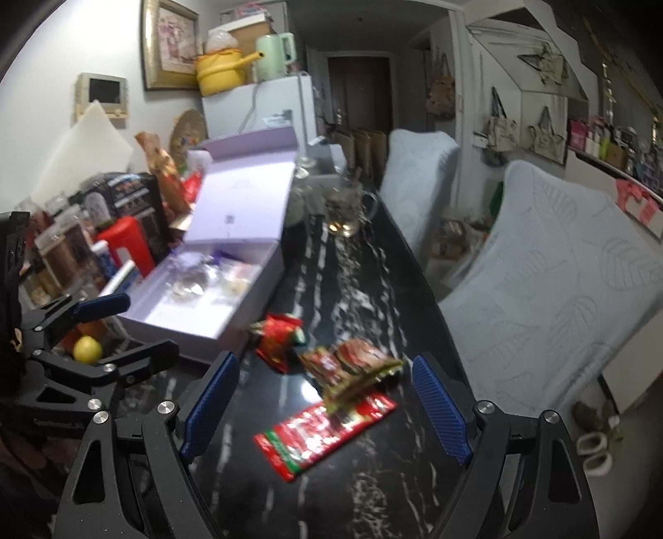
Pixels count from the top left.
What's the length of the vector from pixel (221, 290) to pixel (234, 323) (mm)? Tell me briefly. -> Looks like 147 mm.
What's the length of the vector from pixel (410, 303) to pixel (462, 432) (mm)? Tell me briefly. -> Looks like 314 mm.
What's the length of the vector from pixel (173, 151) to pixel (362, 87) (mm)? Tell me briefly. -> Looks like 3556 mm.
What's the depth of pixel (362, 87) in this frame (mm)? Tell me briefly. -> 2943 mm from the camera.
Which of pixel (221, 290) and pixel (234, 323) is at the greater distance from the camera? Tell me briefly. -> Pixel (221, 290) is deeper.
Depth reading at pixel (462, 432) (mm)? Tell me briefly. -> Approximately 62 mm.
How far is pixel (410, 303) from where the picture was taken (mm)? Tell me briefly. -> I'd say 364 mm.
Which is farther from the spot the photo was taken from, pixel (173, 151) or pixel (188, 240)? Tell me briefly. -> Pixel (173, 151), by depth.
